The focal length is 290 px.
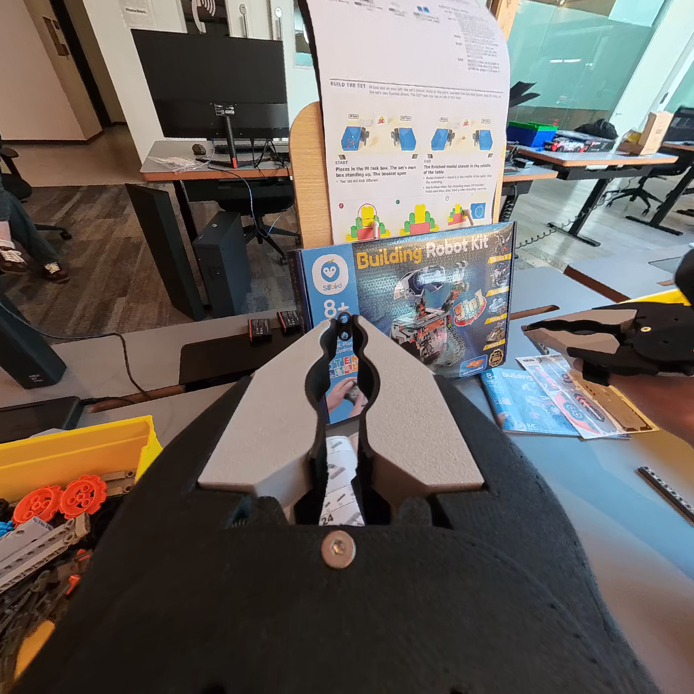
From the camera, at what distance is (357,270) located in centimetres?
34.0

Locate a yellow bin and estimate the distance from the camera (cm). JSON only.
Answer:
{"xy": [75, 450], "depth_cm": 28.7}

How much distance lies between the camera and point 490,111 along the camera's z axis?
411mm

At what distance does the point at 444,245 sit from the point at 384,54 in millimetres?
235

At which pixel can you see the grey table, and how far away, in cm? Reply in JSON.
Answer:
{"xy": [600, 526], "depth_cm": 33.1}

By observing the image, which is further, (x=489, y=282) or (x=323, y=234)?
(x=489, y=282)

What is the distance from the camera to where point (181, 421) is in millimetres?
405

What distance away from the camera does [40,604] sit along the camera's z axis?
0.249 metres

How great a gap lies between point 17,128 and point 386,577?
710.9 cm

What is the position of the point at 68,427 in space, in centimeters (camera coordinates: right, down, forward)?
(-35.6, 10.3, 37.2)

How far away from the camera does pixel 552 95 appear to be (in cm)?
412.9

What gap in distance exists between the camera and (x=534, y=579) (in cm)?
4.9

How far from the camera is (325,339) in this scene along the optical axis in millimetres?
117

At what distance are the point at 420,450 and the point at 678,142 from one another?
198.22 inches

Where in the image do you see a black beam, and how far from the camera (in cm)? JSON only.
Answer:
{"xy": [668, 493], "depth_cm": 35.5}

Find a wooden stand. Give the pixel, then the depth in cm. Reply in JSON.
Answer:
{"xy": [309, 174], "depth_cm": 36.2}

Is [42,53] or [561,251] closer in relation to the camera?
[561,251]

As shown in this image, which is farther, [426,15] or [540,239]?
[540,239]

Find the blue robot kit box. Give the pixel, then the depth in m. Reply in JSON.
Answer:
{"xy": [432, 300], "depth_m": 0.390}

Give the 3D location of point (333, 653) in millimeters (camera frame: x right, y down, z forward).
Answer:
(-2, 42, 40)

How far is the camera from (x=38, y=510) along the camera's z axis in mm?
280

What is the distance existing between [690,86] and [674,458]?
25.274 ft
